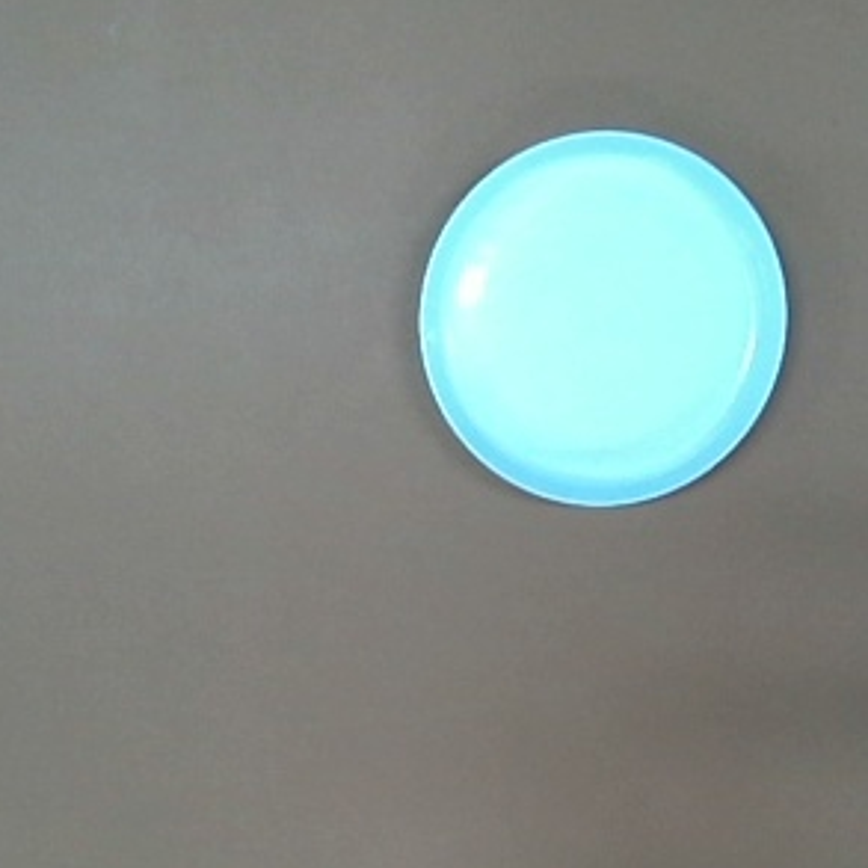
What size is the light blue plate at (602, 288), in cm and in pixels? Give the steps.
Physical size ≈ 18.6 cm
Opposite edges: (604, 131), (604, 505)
Apparent size = 505 - 131 = 374 px
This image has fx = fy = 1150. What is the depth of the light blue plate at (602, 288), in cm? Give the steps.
Distance = focal length · physical size / apparent size = 1150 · 18.6 / 374 = 57.2 cm
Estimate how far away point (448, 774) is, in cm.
65.8
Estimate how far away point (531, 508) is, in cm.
62.3
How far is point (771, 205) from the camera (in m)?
0.584
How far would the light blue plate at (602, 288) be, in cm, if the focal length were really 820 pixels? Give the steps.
Distance = focal length · physical size / apparent size = 820 · 18.6 / 374 = 40.8 cm
